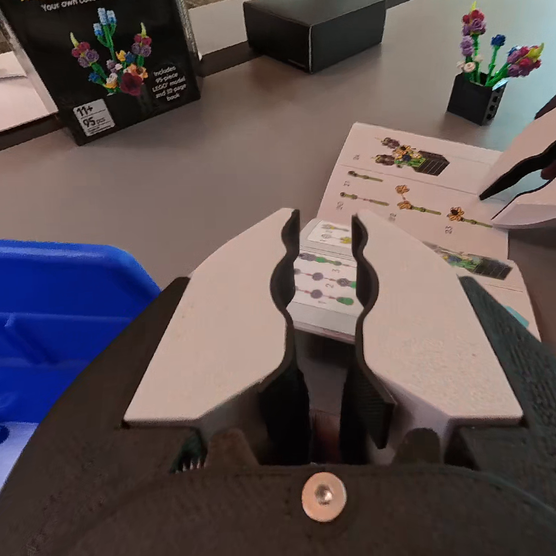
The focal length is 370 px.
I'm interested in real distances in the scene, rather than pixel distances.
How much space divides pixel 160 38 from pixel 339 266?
0.799ft

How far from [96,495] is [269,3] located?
17.37 inches

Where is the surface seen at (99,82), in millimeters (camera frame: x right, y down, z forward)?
(-133, -150, 290)

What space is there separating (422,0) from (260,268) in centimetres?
60.1

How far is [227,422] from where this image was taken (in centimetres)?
6.9

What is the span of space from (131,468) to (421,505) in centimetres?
4.3

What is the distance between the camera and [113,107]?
30.7 cm

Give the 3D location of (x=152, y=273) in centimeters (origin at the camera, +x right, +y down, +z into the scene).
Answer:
(-7.0, -0.4, 22.6)

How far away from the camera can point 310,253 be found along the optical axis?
0.209 m

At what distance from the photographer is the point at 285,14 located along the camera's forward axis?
344 millimetres

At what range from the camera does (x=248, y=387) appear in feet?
0.233

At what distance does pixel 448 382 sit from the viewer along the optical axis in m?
0.067

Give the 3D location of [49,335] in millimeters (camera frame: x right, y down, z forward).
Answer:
(-68, 16, 126)

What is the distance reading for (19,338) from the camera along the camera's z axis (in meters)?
0.127

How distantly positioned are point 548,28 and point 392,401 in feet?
1.882

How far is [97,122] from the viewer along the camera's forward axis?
0.307 m

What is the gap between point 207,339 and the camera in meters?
0.082
